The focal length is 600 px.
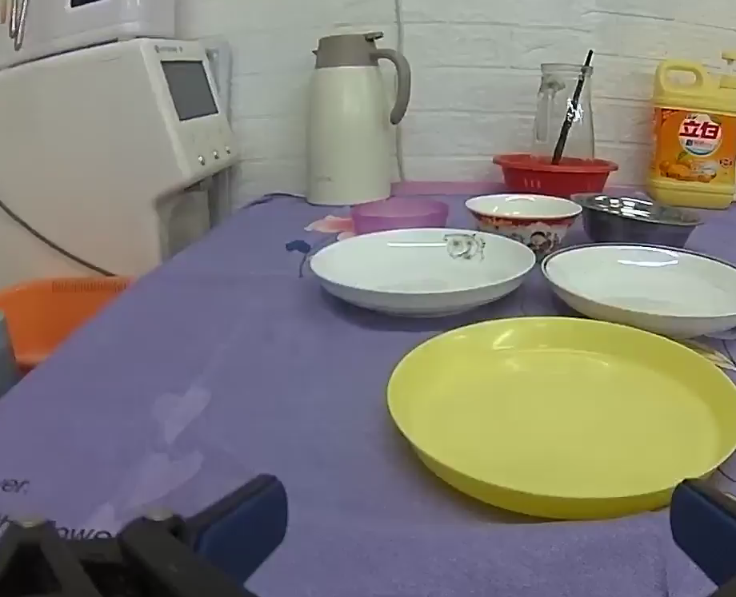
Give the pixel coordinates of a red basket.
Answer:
[556,175]

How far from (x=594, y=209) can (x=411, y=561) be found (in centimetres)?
43.9

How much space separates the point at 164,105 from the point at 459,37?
0.478 meters

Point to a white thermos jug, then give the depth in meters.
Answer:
(348,127), 0.845 meters

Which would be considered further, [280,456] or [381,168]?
[381,168]

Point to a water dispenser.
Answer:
(92, 159)

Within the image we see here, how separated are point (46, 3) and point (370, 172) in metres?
0.598

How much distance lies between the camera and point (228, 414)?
0.321 m

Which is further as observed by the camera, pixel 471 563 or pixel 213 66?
pixel 213 66

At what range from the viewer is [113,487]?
0.262 m

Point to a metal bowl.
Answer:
(636, 219)

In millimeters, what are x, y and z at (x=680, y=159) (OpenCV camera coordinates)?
(475, -226, 820)

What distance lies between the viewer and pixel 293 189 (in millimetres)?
1025

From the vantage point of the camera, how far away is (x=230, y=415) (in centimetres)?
31.9

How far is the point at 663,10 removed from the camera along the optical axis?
0.842 m

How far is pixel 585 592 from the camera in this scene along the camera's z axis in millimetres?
179

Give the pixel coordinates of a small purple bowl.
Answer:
(400, 216)

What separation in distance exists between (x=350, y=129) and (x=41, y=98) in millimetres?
483

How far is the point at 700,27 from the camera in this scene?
0.839m

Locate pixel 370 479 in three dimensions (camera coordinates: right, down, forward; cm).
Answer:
(-0.1, 8.0, 25.9)

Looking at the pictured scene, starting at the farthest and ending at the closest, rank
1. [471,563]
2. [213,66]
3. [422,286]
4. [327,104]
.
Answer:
[213,66]
[327,104]
[422,286]
[471,563]

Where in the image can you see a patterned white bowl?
(524, 219)

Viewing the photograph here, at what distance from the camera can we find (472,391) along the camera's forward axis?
0.322 metres
